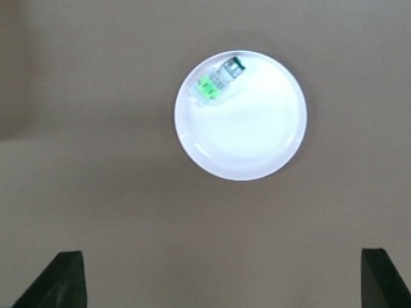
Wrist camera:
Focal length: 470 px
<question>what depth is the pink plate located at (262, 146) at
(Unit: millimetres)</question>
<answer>Approx. 673 millimetres.</answer>
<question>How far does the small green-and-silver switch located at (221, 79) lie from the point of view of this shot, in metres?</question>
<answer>Approx. 0.644 metres.</answer>
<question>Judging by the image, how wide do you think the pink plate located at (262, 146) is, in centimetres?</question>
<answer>Approx. 18.6 centimetres.</answer>
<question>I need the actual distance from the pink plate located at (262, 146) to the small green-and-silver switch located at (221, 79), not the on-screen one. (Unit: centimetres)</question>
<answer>Approx. 11.4 centimetres.</answer>
